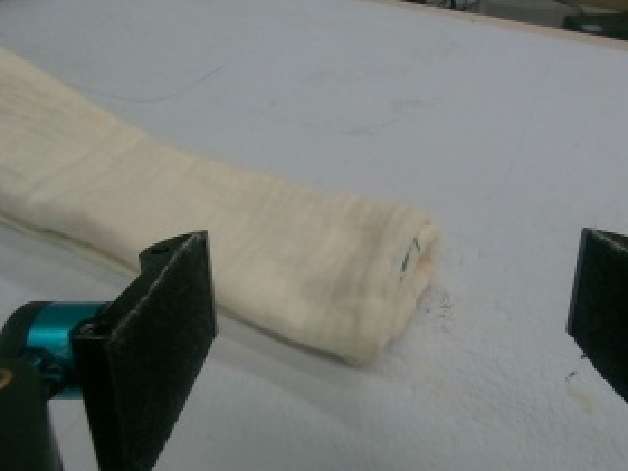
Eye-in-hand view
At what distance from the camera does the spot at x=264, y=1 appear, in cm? 43.6 cm or so.
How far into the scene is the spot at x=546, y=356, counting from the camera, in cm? About 16.9 cm.
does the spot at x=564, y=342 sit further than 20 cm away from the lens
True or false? false
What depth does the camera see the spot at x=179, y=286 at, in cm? 8.7 cm.
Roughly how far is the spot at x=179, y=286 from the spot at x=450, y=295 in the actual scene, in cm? Roughly 13.0 cm.
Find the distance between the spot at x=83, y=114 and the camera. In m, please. Close to 0.244 m.
